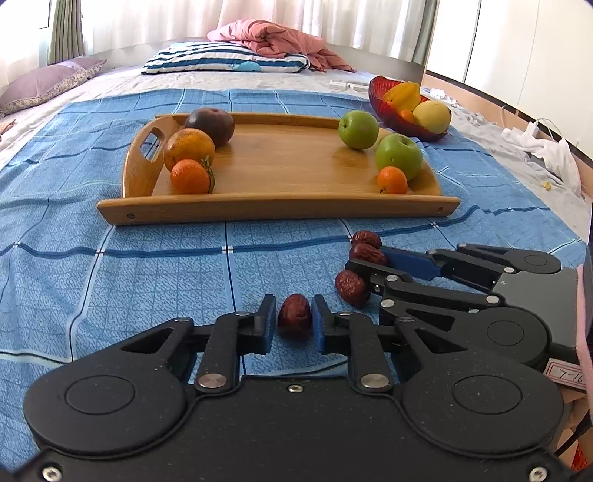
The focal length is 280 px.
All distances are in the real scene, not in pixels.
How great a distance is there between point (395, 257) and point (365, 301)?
0.131 feet

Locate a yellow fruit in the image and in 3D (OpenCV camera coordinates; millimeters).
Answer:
(434,117), at (299, -250, 505)

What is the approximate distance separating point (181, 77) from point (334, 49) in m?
1.097

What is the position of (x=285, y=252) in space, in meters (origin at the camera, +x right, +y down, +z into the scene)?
(-0.008, 0.015, 0.221)

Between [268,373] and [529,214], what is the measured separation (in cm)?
48.9

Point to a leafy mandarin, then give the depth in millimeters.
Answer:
(191, 177), 223 millimeters

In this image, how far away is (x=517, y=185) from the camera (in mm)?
439

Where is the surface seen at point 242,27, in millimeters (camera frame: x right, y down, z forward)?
(-231, -891, 944)

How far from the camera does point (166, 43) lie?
1.212m

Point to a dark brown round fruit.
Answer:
(210, 125)

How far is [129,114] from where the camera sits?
0.454m

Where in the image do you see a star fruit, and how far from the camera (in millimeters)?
(404,95), 552 millimeters

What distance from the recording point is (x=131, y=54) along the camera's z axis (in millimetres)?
1182

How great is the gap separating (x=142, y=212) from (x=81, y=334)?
0.118 m

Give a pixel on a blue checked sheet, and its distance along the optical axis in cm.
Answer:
[111, 278], 17.0 cm

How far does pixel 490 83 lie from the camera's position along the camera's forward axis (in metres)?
1.001

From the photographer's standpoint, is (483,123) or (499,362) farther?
(483,123)

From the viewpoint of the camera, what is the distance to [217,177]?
0.286 m

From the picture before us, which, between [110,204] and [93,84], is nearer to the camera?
[110,204]

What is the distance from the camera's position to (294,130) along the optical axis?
42.4cm

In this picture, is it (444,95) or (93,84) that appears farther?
(444,95)

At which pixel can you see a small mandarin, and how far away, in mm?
(392, 181), 278 mm

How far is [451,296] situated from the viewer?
4.90 inches
